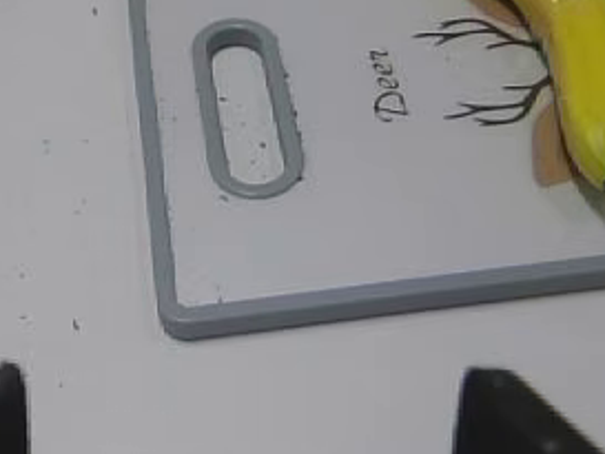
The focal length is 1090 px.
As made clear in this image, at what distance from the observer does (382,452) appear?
0.378 metres

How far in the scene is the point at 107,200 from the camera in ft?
1.463

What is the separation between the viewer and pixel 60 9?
521mm

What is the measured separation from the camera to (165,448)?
0.378 meters

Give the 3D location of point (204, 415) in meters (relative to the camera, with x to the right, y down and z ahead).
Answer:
(-0.034, 0.066, 0.386)

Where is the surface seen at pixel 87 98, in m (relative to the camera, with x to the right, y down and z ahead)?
(-0.097, -0.058, 0.482)

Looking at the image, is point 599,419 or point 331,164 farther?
point 331,164

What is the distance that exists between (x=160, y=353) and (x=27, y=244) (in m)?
0.076

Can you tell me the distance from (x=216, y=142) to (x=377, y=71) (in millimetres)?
82

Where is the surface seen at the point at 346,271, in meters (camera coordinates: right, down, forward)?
(0.017, 0.017, 0.417)

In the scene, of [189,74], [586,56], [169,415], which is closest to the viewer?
[169,415]

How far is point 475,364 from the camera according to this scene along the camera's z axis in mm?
401

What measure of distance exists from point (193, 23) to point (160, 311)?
0.164 m

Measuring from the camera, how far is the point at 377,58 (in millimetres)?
491

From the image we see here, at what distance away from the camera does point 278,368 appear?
0.398 meters

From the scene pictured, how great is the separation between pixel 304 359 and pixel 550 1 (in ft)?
0.636

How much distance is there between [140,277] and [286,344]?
2.52 inches

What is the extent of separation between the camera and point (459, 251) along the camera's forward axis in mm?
424

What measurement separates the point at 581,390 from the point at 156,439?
149 millimetres

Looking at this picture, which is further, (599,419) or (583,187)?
(583,187)

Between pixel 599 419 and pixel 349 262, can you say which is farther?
pixel 349 262

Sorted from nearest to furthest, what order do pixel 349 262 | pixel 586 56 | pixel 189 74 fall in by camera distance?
pixel 349 262 → pixel 586 56 → pixel 189 74

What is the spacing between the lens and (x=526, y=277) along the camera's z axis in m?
0.417
